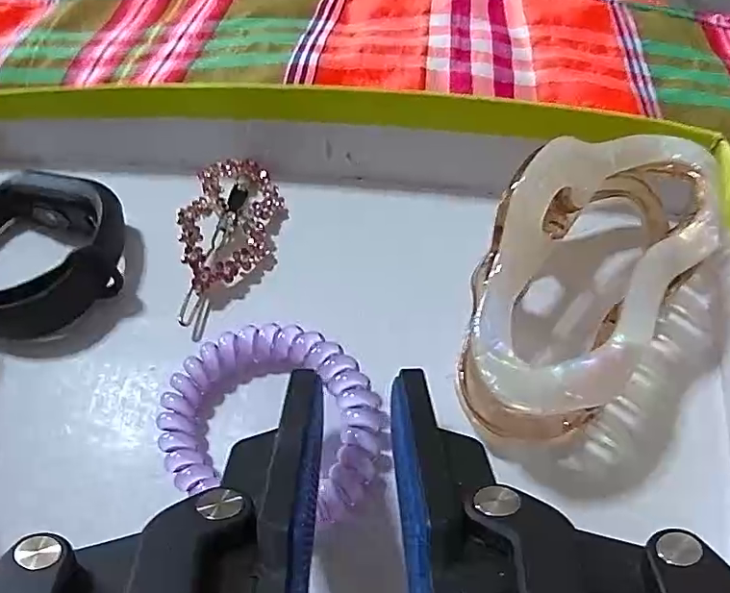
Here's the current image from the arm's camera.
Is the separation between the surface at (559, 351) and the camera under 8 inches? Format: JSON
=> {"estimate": true}
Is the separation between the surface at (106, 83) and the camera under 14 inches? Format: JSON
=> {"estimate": true}
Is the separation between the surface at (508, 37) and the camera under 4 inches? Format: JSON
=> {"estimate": false}
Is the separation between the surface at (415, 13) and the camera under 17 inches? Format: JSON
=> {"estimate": true}
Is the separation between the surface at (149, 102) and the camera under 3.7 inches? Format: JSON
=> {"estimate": false}
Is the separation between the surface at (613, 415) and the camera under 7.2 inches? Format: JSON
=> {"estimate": true}
